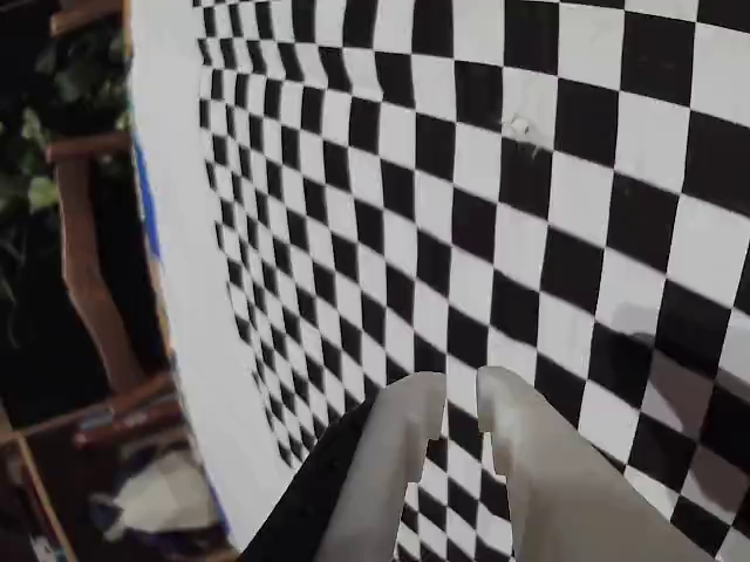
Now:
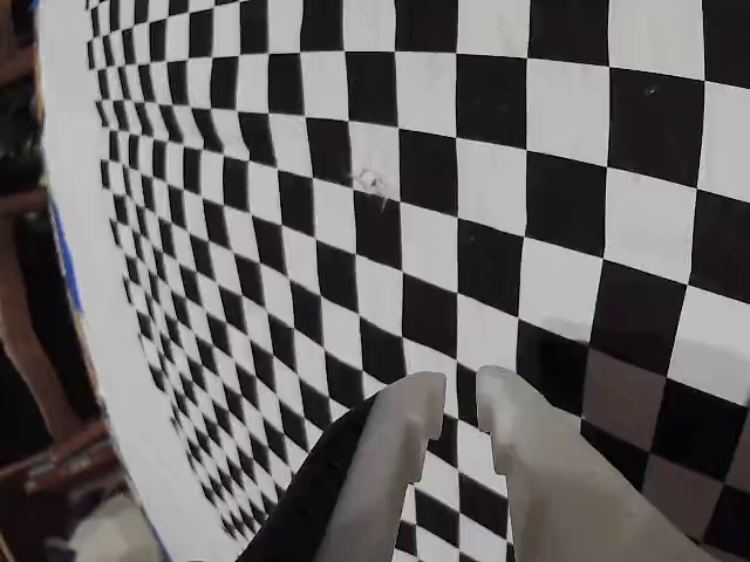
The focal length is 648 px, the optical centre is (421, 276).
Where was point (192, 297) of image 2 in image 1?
[298, 244]
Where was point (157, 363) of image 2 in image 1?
[245, 313]
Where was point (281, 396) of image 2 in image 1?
[389, 349]
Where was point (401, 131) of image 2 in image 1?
[560, 80]
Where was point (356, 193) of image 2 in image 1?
[505, 140]
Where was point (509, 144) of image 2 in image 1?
[675, 102]
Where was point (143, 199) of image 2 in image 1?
[249, 140]
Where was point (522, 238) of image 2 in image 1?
[678, 196]
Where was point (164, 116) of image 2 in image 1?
[283, 54]
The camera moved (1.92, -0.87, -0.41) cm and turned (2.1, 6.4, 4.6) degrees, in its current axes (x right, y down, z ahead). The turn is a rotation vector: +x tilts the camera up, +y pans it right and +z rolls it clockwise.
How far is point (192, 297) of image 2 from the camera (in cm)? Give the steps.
In image 1: (298, 244)
Lens distortion: too large to triangulate
Depth by eye ≈ 30.1 cm
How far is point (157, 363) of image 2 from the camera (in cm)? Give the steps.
In image 1: (245, 313)
Lens distortion: too large to triangulate
Depth by eye ≈ 39.0 cm
